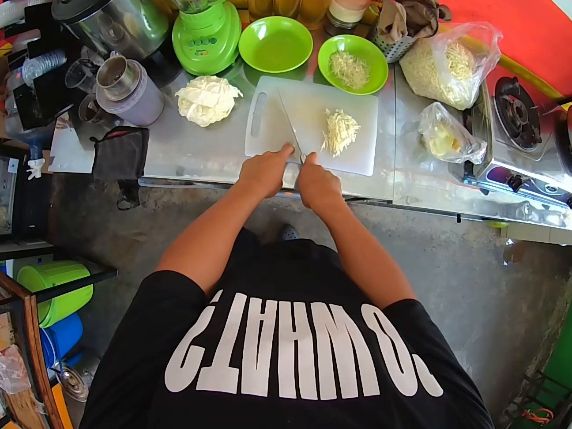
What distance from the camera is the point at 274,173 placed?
50.9 centimetres

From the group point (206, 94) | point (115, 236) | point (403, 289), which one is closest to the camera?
point (403, 289)

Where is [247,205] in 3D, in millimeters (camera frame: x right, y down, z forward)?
(-62, -15, 438)

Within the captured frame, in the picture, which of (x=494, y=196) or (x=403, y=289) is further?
(x=494, y=196)

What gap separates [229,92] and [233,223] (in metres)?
0.32

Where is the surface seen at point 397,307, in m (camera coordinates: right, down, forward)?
(0.158, 0.133, 0.347)

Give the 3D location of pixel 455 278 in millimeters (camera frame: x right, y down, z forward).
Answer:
(1039, 399, 1400)

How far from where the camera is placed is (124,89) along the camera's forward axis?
1.463ft

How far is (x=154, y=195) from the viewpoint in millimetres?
1360

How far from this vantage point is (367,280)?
1.298ft

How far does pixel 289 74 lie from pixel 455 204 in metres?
0.55

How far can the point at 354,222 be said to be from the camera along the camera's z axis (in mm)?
439

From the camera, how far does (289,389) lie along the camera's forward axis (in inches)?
7.83

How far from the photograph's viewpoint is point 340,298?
37.5 cm

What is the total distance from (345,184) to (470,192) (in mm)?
387

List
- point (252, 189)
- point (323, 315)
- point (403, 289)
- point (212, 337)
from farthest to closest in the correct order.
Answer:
point (252, 189) > point (403, 289) > point (323, 315) > point (212, 337)

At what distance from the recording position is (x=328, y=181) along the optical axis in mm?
504

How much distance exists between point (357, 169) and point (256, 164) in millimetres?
246

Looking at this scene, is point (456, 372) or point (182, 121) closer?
point (456, 372)

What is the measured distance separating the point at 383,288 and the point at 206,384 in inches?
11.37

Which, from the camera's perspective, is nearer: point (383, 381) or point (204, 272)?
point (383, 381)

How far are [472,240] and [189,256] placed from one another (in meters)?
1.68

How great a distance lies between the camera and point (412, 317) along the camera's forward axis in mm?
323
